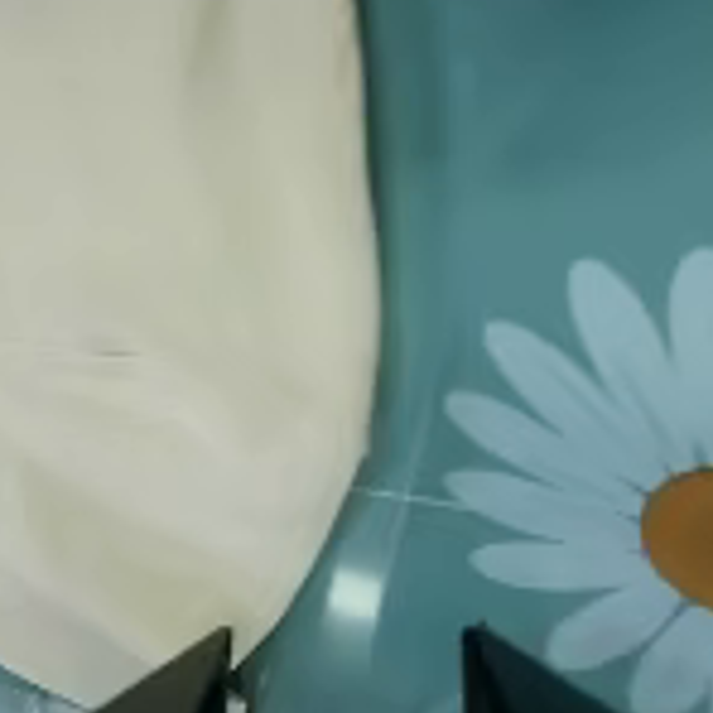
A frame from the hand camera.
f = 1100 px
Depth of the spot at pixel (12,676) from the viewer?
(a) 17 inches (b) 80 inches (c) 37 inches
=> a
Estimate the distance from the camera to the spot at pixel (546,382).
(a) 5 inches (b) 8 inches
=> b
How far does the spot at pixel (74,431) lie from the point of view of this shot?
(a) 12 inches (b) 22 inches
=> a
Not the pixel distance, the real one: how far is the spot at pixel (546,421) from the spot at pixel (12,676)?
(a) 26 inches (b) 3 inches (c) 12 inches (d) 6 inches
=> c
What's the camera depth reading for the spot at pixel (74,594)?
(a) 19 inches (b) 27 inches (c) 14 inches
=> c
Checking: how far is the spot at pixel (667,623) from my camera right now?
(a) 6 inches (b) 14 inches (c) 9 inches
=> c
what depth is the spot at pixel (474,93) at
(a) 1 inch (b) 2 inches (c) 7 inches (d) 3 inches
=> c
